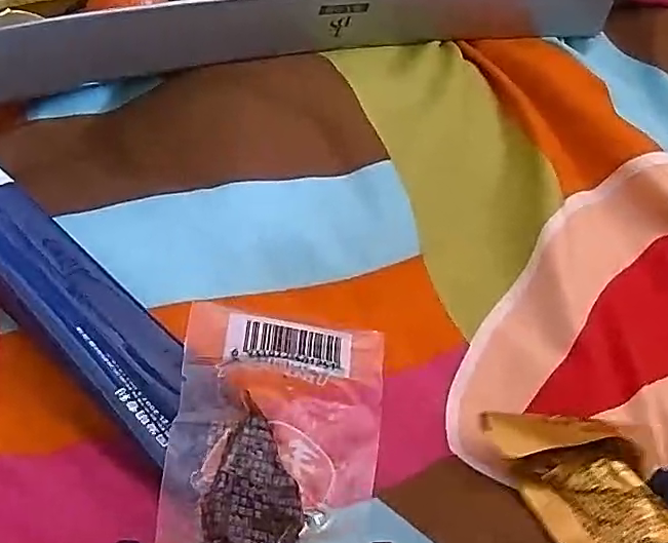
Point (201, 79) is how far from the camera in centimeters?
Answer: 30.9 centimeters
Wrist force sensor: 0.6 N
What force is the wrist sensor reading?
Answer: 0.6 N
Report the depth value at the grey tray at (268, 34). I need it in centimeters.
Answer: 31.1 centimeters
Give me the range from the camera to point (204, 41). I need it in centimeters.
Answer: 30.0 centimeters
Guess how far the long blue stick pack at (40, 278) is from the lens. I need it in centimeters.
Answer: 21.0 centimeters
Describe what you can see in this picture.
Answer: A clear packet with a barcode and a dark patterned item inside, a long blue package, a crumpled gold wrapper and a long grey object lie on a multicoloured cloth.
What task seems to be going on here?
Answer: Probably picking up or sorting small packages
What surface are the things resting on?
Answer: A brightly coloured patterned cloth
